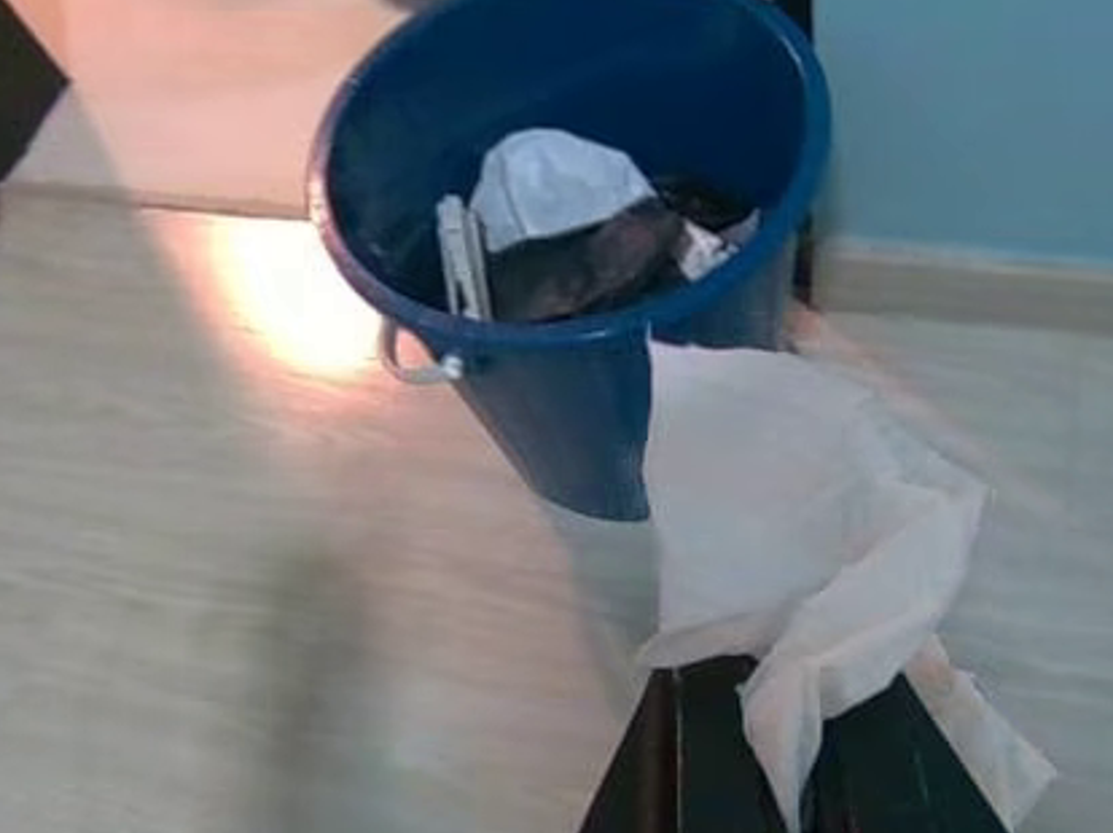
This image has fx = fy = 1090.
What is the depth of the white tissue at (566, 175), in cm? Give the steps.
Actual span ≈ 10.7 cm
Edges: (472, 201), (628, 159)
Span in the image = √((628 - 472)² + (201 - 159)²) = 162 px
Depth = focal length · actual span / span in the image = 1090 · 10.7 / 162 = 72.0 cm
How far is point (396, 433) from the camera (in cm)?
84.3
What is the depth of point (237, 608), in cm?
79.3
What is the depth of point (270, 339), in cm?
89.9
